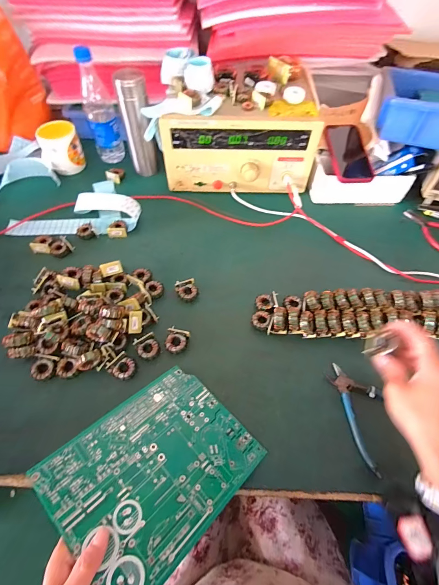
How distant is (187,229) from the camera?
62.9 centimetres

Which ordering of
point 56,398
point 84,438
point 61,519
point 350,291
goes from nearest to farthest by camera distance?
1. point 61,519
2. point 84,438
3. point 56,398
4. point 350,291

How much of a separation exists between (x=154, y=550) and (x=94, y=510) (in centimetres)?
7.5

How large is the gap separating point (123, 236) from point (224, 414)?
397mm

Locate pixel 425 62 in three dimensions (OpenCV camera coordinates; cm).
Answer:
(50.1, -56.0, 72.0)

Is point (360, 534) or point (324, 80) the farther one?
point (324, 80)

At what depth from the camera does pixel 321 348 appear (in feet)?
1.597

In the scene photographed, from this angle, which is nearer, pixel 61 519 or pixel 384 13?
pixel 61 519

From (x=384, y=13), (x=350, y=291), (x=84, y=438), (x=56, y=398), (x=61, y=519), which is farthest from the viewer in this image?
(x=384, y=13)

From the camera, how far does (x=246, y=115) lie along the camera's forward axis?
57.4 cm

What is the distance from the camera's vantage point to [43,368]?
438mm

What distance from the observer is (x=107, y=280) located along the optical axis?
52.6 cm

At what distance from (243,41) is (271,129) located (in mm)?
276

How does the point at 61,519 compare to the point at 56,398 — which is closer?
the point at 61,519

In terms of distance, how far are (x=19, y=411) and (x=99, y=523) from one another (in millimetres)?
201

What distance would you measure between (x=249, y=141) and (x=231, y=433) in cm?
53.2

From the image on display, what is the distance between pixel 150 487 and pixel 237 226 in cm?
48.2

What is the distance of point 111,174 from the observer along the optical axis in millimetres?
695

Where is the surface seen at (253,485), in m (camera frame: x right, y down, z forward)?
(0.044, 0.245, 0.375)

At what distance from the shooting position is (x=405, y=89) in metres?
0.702

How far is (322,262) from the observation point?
1.885 feet

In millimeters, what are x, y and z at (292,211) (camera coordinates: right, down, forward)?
(158, -176, 644)

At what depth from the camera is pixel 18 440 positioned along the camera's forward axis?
1.294 ft
